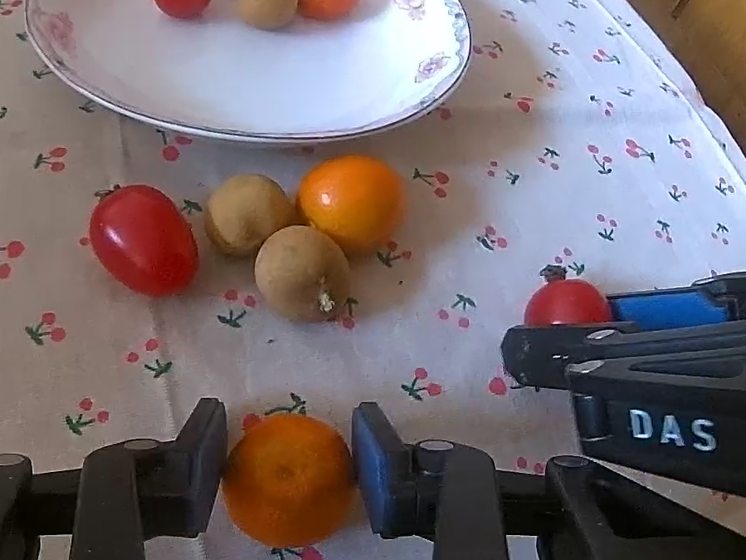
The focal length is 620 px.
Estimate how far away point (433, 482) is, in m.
0.103
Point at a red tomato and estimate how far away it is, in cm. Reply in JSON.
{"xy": [144, 244], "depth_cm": 17.4}
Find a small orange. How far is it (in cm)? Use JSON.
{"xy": [352, 199], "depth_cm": 19.2}
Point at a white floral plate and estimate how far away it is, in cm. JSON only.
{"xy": [213, 76], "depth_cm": 24.4}
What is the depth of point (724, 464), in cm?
8.2
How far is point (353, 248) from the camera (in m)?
0.198
